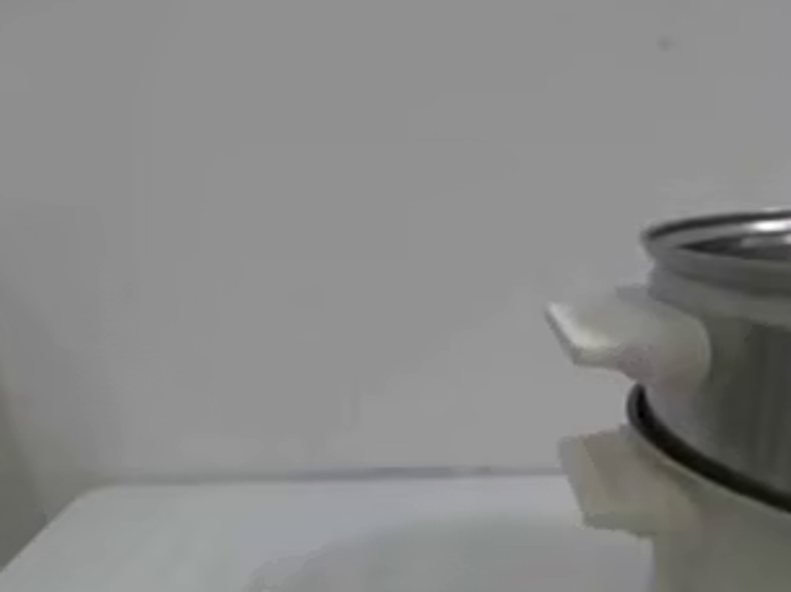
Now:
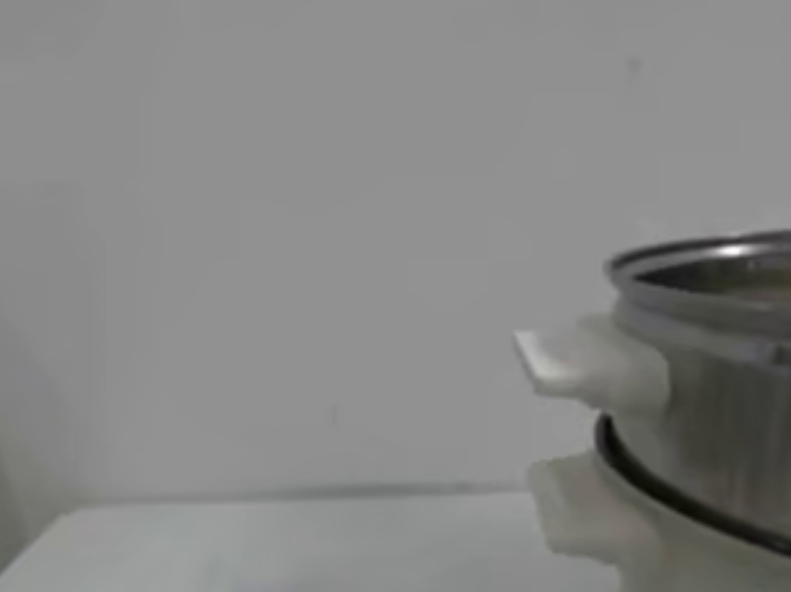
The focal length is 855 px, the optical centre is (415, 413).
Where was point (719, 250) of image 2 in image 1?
[758, 225]
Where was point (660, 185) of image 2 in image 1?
[686, 164]
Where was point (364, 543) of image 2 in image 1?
[384, 524]
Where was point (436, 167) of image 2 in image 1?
[460, 145]
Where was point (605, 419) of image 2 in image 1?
[638, 394]
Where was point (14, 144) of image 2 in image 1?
[35, 120]
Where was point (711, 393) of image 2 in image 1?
[752, 359]
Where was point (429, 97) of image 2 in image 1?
[453, 74]
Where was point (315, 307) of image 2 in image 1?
[336, 287]
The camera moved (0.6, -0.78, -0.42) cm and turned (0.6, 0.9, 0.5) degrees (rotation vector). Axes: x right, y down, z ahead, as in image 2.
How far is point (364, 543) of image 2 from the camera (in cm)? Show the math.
In image 1: (384, 524)
Lens distortion: small
Corrected for the turn = (384, 524) rotated by (-0.6, -0.9, -0.5) degrees = (372, 534)
Disparity in y = 534 − 543 = -9 px, too small to triangulate
Estimated depth ≈ 60.9 cm
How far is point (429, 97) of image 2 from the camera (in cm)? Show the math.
In image 1: (453, 74)
Lens distortion: small
Corrected for the turn = (453, 74) rotated by (-0.6, -0.9, -0.5) degrees = (437, 84)
Disparity in y = 84 − 97 = -13 px
Pixels from centre = 84 − 413 = -329 px
Depth = (focal length × move down − pixels from centre × move ahead) / disparity = (855 × (-0.78) − (-329) × (-0.42)) / (-13) = (-666.9 − 138.18) / (-13) = -805.08 / (-13) = 61.9 cm
